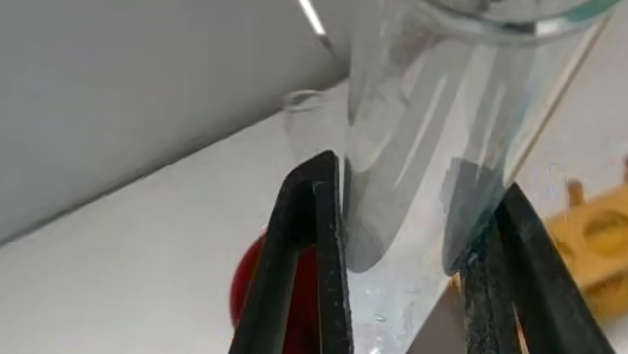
Operator: Based on this photo, what's the distance between the spot at column 201, row 288 and the spot at column 73, row 107? (in inches) Leave out the unit.
Robot: 5.4
Operator: how far is it the spot at column 4, row 118 to the spot at column 34, row 290
(in inches) Leave out the unit.
Robot: 5.4
Operator: Is it the spot at column 73, row 107 or the spot at column 60, row 3 that's farther from the camera?
Robot: spot at column 73, row 107
Operator: Which is more close to camera, the spot at column 4, row 118 or the spot at column 34, row 290?
Robot: spot at column 4, row 118
Operator: How far into the scene is the spot at column 36, row 135, counting from the camera? (in inches) Leave out the unit.
Robot: 19.3
